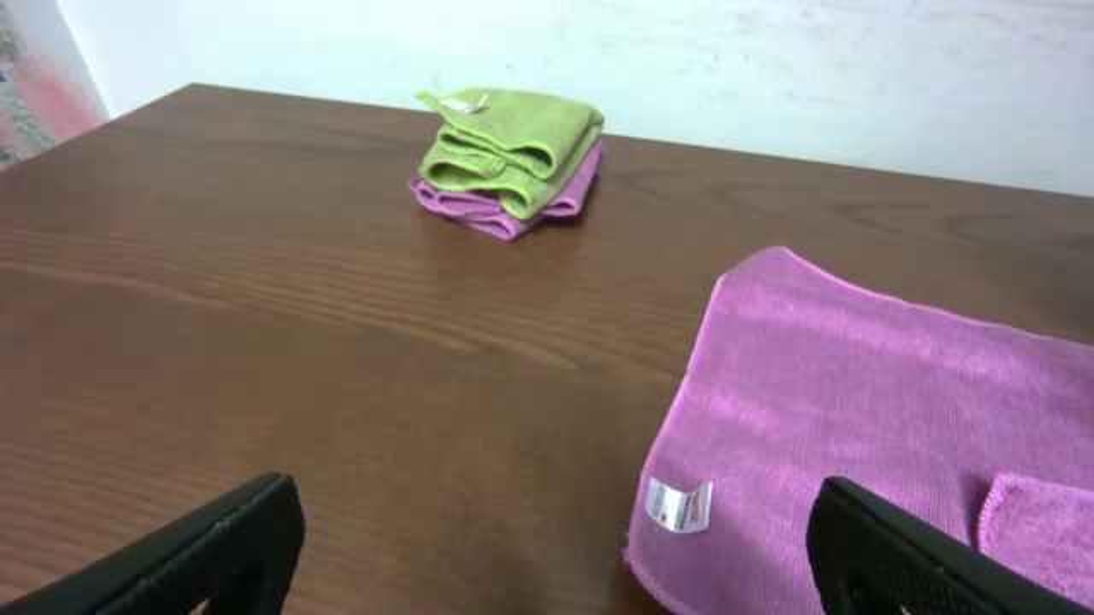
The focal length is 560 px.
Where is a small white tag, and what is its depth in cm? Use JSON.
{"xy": [677, 509], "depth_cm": 26.2}
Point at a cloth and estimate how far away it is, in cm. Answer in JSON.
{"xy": [898, 395], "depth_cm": 32.5}
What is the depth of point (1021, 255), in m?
0.454
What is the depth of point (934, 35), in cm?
51.2
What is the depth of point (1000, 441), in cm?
30.3
